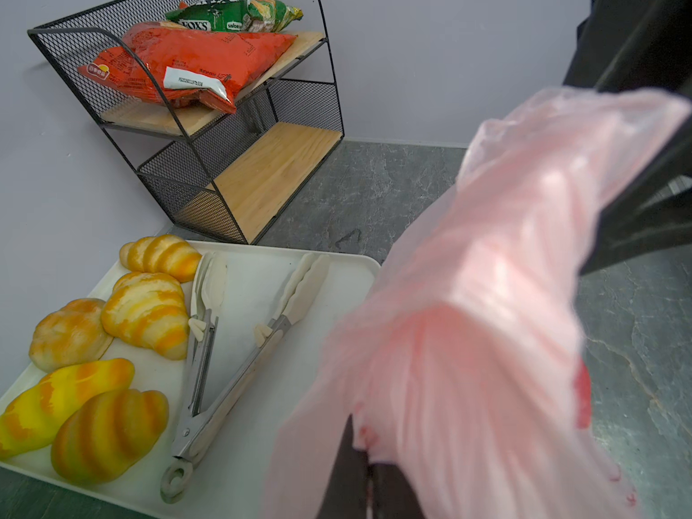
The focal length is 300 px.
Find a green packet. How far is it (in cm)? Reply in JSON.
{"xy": [228, 11], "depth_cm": 38.8}
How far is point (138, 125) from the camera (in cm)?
34.4
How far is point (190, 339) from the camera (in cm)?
32.4
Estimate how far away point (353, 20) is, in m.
0.49
